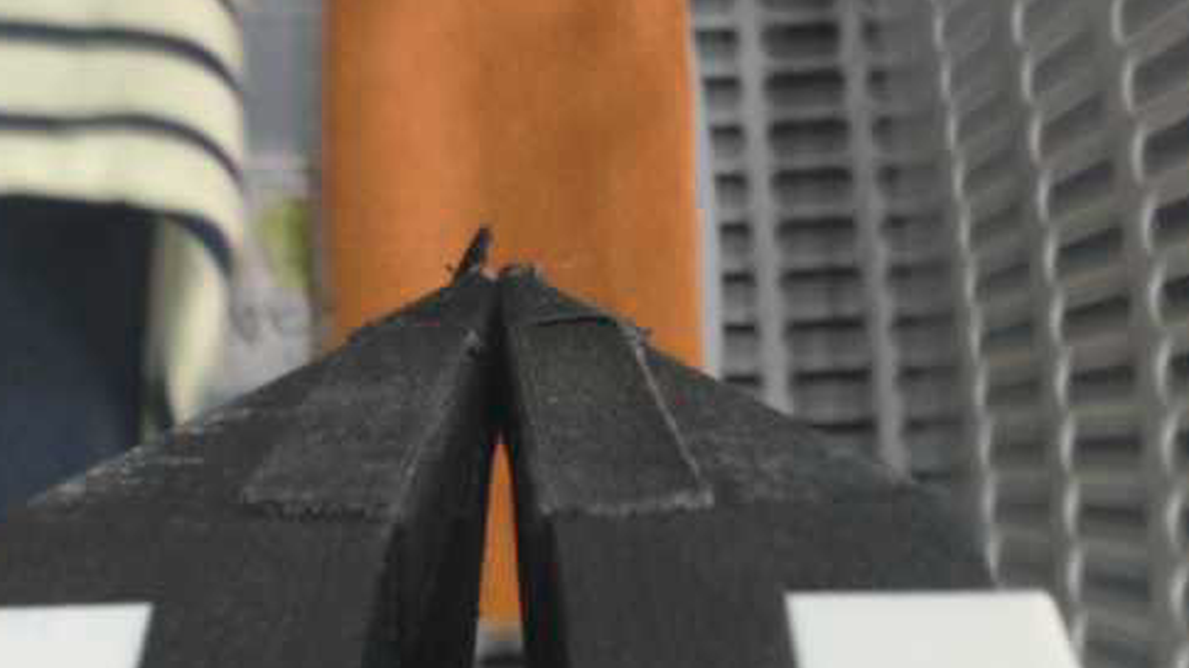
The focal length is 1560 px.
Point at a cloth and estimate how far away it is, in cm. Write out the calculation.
Position in the image: (507, 77)
Opposite edges: (322, 145), (693, 135)
Apparent span = sqrt((693 - 322)^2 + (145 - 135)^2) = 371 px
Actual span ≈ 8.0 cm
Distance = focal length * actual span / apparent span = 1560 * 8.0 / 371 = 33.6 cm
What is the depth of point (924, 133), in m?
0.412
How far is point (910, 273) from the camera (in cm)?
41.3
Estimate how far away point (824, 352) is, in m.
0.413
